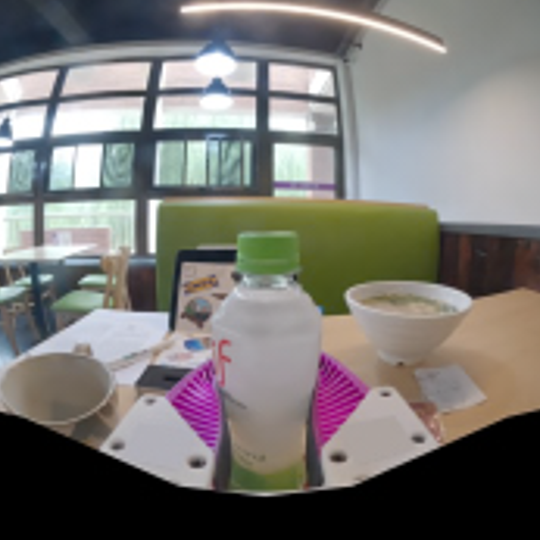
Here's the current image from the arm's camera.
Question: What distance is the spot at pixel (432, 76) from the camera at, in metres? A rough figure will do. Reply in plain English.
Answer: Relative to the camera, the spot at pixel (432, 76) sits at a depth of 1.23 m.

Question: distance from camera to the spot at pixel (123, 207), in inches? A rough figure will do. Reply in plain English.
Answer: The spot at pixel (123, 207) lies at roughly 107 in from the camera.

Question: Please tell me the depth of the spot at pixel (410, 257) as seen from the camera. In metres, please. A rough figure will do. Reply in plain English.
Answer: Looking through the camera, the spot at pixel (410, 257) is about 1.14 m away.

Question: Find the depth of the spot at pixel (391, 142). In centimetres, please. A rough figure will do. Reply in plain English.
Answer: The depth of the spot at pixel (391, 142) is 199 cm.

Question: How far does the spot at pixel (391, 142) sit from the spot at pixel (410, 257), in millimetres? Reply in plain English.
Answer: The spot at pixel (391, 142) lies at a distance from the spot at pixel (410, 257) of about 1394 mm.

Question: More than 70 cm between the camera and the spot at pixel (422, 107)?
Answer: yes

